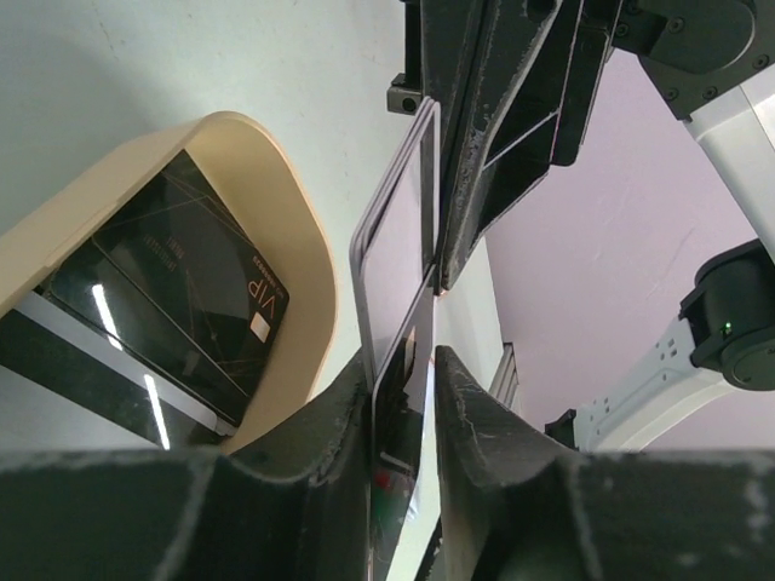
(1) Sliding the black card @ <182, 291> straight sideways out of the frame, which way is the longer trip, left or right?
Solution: right
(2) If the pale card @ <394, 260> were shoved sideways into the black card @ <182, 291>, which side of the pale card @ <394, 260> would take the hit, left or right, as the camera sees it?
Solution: left
